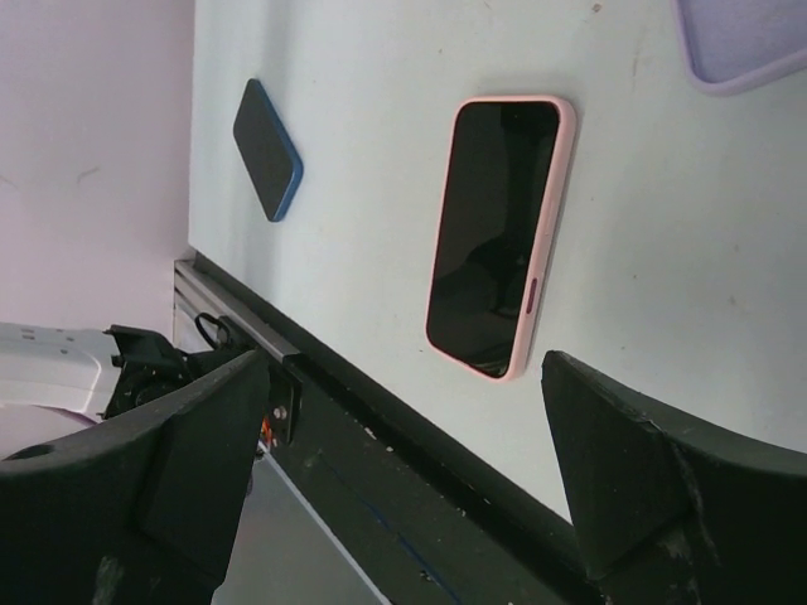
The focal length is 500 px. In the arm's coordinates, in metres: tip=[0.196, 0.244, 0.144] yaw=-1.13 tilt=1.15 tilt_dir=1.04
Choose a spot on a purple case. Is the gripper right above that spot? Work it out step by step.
Purple case: pixel (740, 44)
Going straight down, the gripper lands at: (620, 334)
Gap right in the image ≈ 0.050 m
Gap up in the image ≈ 0.111 m
Image right, in the arm's axes = (cos(yaw), sin(yaw)) = (cos(-1.13), sin(-1.13)) = (0.427, -0.904)
Image up, in the arm's axes = (-sin(yaw), cos(yaw)) = (0.904, 0.427)
Move = gap right × image right + gap up × image up = 0.050 × (0.427, -0.904) + 0.111 × (0.904, 0.427) = (0.122, 0.002) m
Target = tip + move = (0.196, 0.244) + (0.122, 0.002) = (0.318, 0.246) m
Distance to move = √(0.122² + 0.002²) = 0.122 m
Lined up (within 0.02 m)? 0.122 ≥ 0.02, so no
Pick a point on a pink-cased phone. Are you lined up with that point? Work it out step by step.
Pink-cased phone: pixel (568, 119)
Going straight down, the gripper lands at: (620, 334)
Gap right in the image ≈ -0.018 m
Gap up in the image ≈ 0.102 m
Image right, in the arm's axes = (cos(yaw), sin(yaw)) = (cos(-1.13), sin(-1.13)) = (0.427, -0.904)
Image up, in the arm's axes = (-sin(yaw), cos(yaw)) = (0.904, 0.427)
Move = gap right × image right + gap up × image up = -0.018 × (0.427, -0.904) + 0.102 × (0.904, 0.427) = (0.085, 0.060) m
Target = tip + move = (0.196, 0.244) + (0.085, 0.060) = (0.281, 0.304) m
Distance to move = √(0.085² + 0.060²) = 0.104 m
Lined up (within 0.02 m)? 0.104 ≥ 0.02, so no
